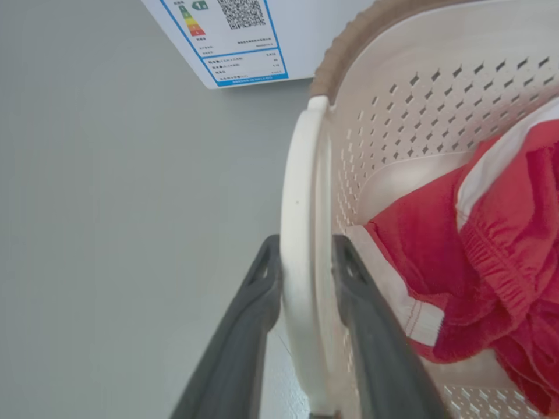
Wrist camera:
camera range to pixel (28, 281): 34 centimeters.
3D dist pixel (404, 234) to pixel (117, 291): 28 centimeters.
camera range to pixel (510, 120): 18 centimeters.
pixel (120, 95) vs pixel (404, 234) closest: Pixel (404, 234).
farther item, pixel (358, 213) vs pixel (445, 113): Pixel (358, 213).
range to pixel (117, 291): 30 centimeters.
